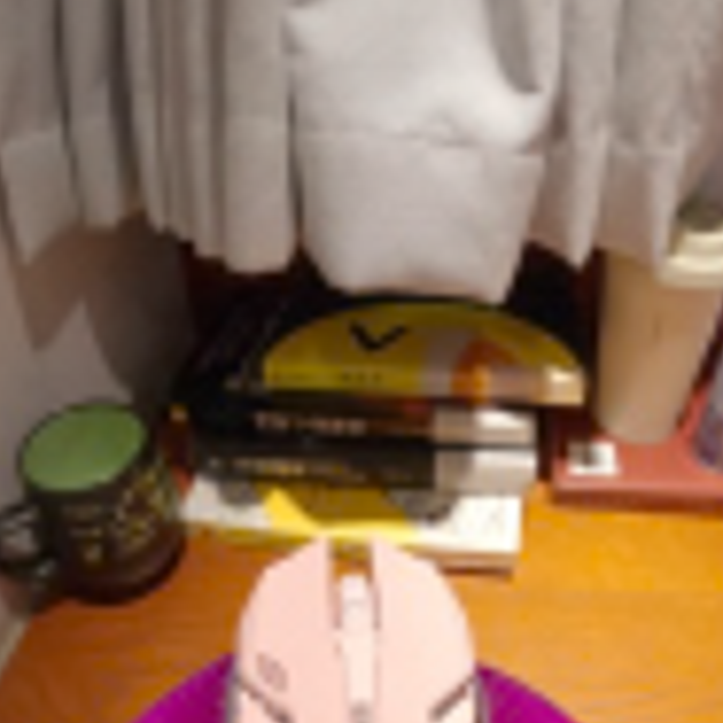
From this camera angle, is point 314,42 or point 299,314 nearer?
point 314,42

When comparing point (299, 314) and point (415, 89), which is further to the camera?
point (299, 314)

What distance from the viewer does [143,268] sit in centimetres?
51.5

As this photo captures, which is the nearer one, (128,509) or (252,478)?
(128,509)

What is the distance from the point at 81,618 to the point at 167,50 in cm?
33.0

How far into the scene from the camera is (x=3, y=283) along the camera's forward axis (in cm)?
35.0

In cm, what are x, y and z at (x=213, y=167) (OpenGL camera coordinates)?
(-6.8, 9.1, -30.2)

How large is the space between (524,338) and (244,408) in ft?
0.622

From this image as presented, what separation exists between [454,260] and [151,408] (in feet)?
1.115

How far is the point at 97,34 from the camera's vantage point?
0.327 meters

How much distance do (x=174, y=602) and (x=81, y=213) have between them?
245mm

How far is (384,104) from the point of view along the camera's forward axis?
265 millimetres

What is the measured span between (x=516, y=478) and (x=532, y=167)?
204 mm

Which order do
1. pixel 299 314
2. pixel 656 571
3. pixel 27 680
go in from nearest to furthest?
pixel 27 680, pixel 656 571, pixel 299 314

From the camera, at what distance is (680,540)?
40.6 cm

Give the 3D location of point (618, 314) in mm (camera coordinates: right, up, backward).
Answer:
(162, 31, -409)

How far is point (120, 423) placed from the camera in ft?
1.241

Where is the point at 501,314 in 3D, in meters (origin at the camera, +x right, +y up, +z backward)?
(0.098, 0.033, -0.471)

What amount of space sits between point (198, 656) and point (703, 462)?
1.160ft

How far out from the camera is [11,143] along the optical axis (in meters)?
0.318

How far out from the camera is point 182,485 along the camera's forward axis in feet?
1.453

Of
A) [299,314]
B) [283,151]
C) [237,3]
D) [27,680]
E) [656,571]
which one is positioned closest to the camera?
[237,3]

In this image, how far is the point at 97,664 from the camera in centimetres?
34.8
